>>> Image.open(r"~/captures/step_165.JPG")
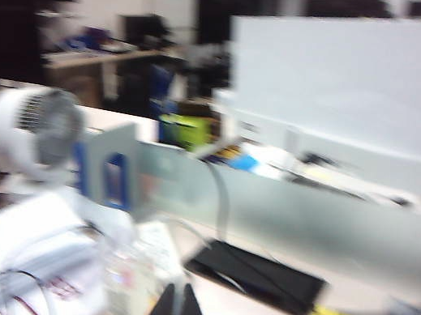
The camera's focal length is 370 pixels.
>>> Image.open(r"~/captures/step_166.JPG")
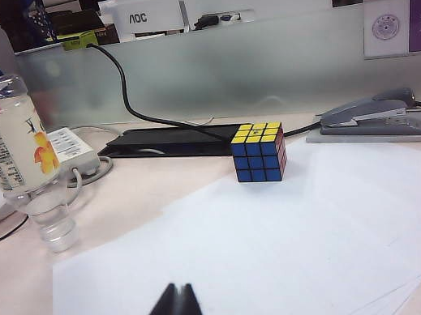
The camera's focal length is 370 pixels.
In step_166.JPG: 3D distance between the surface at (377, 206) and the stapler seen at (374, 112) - 0.170 m.
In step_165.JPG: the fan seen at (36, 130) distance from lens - 0.884 m.
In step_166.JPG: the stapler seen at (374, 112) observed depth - 0.501 m.
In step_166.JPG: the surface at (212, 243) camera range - 0.389 m.
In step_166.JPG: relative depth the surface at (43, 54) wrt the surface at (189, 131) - 0.109 m.
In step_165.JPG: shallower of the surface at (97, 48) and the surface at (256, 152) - The surface at (256, 152).
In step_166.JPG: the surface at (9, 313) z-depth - 0.365 m.
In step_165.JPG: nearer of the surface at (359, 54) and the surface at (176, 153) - The surface at (359, 54).
